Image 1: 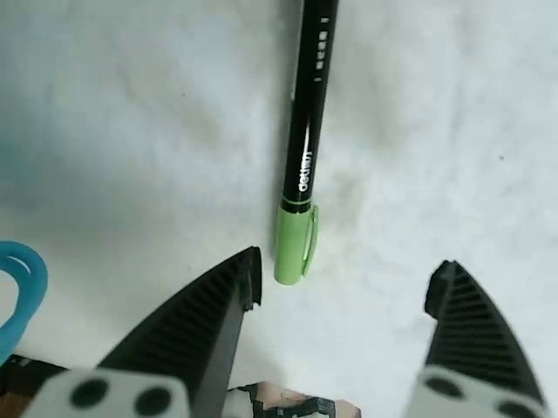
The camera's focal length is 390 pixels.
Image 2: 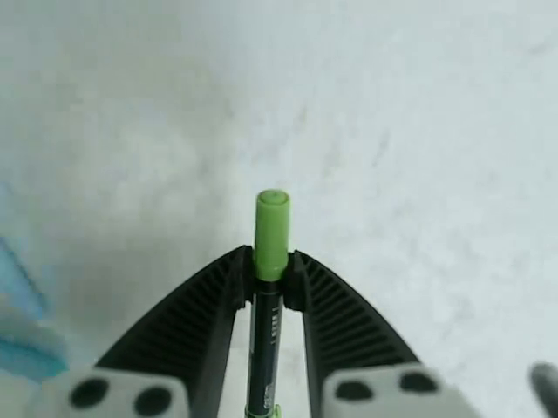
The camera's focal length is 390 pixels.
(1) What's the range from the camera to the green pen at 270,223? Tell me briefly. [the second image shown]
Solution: The camera is 13.1 centimeters from the green pen at 270,223.
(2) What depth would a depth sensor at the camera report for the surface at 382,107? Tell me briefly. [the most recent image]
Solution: It's about 19.4 centimeters away.
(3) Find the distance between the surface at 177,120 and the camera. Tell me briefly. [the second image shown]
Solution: 20.2 centimeters.
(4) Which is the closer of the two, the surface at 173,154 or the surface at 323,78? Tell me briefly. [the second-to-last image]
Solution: The surface at 323,78, by the look of it.
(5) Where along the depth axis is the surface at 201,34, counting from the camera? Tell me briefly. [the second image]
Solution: That's 18.9 centimeters.
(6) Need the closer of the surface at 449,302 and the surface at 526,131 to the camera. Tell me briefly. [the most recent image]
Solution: The surface at 526,131, it seems.
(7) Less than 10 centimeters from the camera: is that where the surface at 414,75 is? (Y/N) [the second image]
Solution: N
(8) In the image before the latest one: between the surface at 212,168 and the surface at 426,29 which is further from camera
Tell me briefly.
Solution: The surface at 212,168 is further.
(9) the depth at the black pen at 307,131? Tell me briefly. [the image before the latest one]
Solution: Depth: 14.8 centimeters.
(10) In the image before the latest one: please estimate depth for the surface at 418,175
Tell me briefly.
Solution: Depth: 16.3 centimeters.
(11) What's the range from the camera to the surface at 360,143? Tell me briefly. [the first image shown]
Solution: The depth is 15.5 centimeters.
